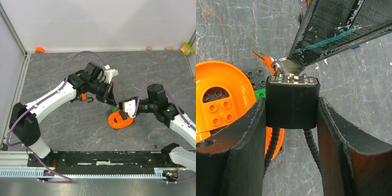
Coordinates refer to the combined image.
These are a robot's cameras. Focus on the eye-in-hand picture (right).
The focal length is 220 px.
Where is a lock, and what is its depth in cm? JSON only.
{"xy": [292, 101], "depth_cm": 13.4}
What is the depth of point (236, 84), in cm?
27.7
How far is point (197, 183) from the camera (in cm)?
4.6
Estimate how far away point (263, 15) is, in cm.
34.7
